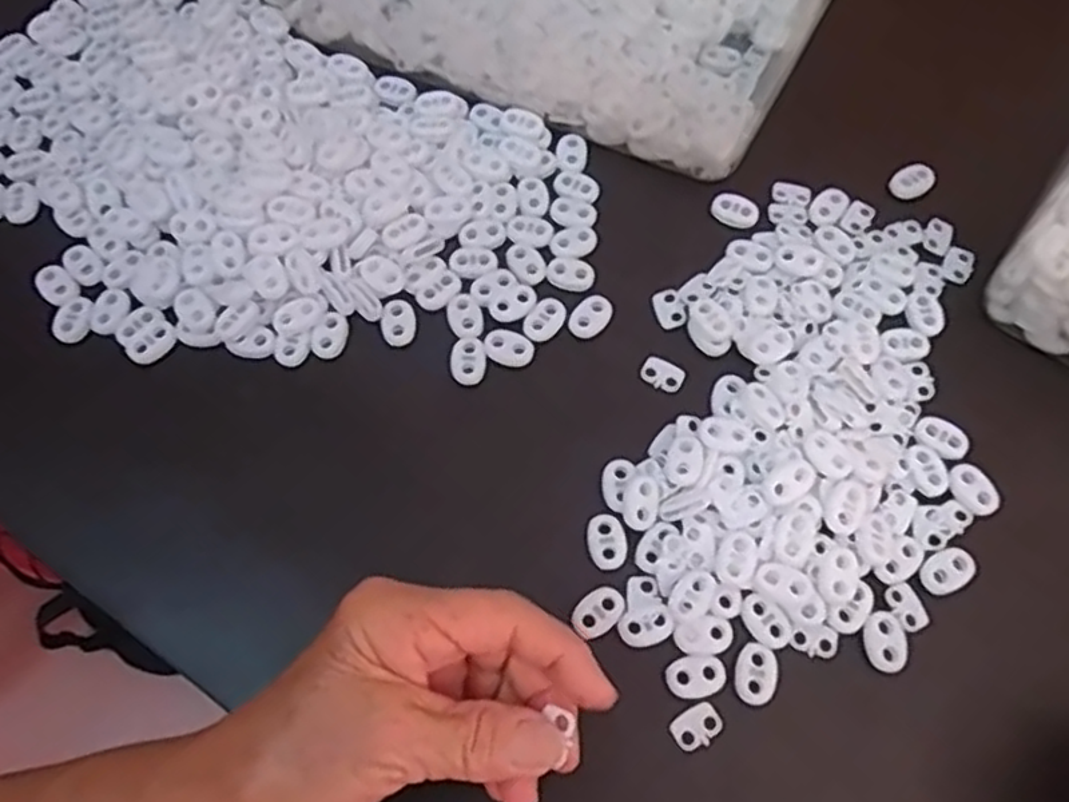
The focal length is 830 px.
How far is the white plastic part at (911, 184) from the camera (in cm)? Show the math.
Endpoints: (888, 181), (936, 181)
Actual span ≈ 2.4 cm
Apparent span = 936 − 888 = 48 px
Distance from the camera = focal length × actual span / apparent span = 830 × 2.4 / 48 = 41.5 cm
